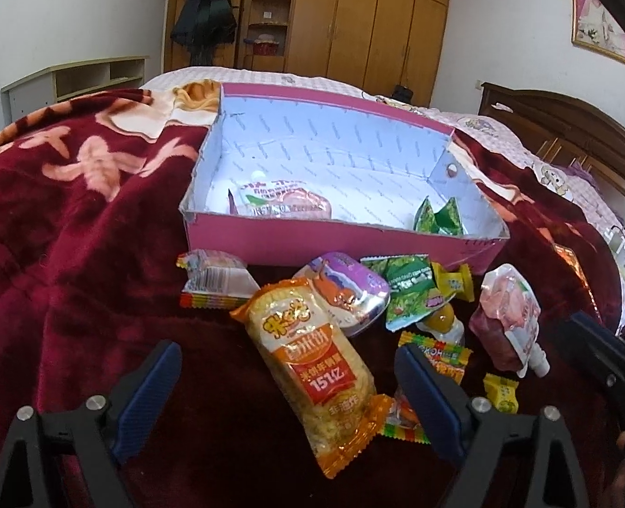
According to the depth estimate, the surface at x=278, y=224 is 17.6 centimeters from the camera.
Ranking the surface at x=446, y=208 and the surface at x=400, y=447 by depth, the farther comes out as the surface at x=446, y=208.
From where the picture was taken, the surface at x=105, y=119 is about 34.0 centimeters away.
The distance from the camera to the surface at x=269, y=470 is 10.1 centimeters.
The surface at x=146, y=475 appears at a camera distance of 8.4 centimeters.
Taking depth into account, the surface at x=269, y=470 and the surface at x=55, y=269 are 18.7 centimeters apart.
